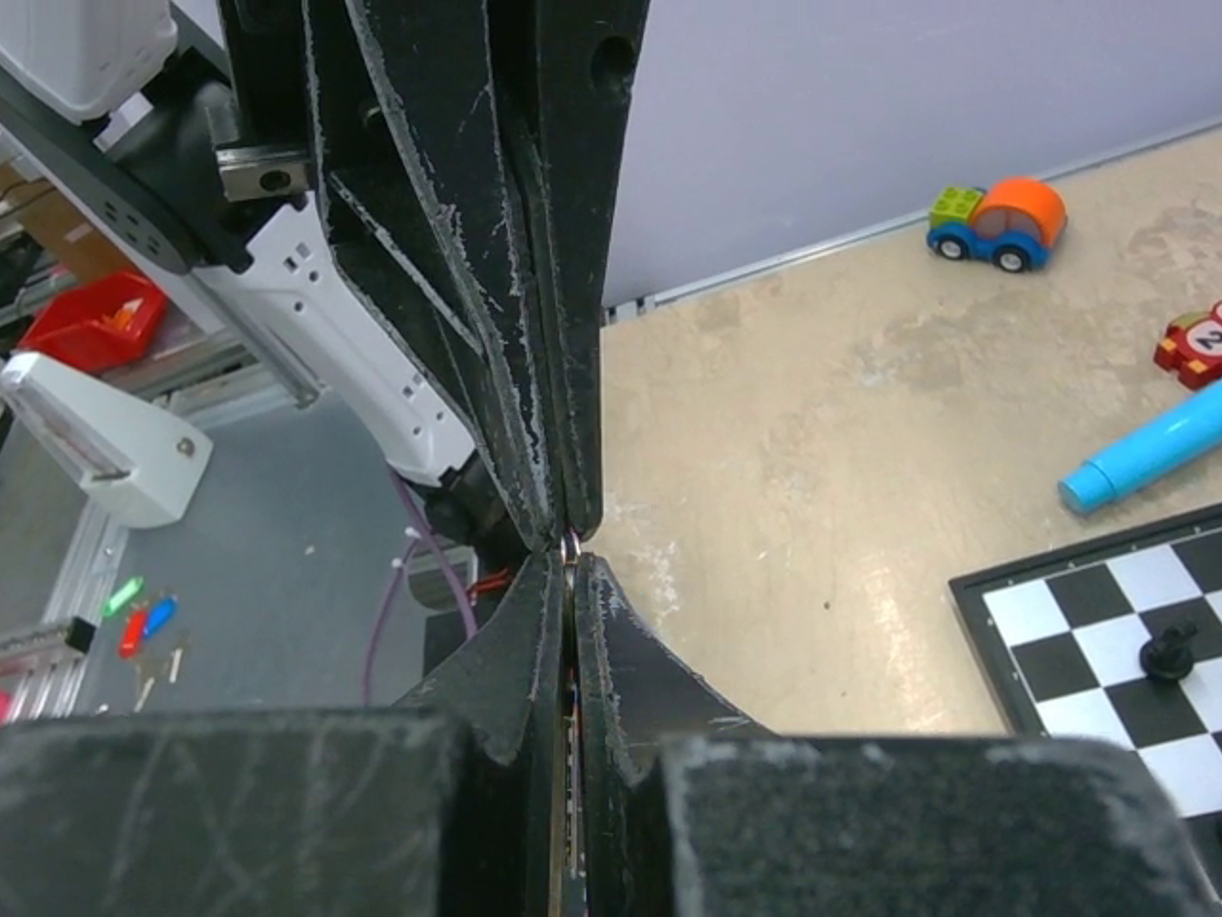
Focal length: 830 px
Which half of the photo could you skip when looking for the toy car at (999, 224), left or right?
left

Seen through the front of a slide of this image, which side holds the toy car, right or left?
right

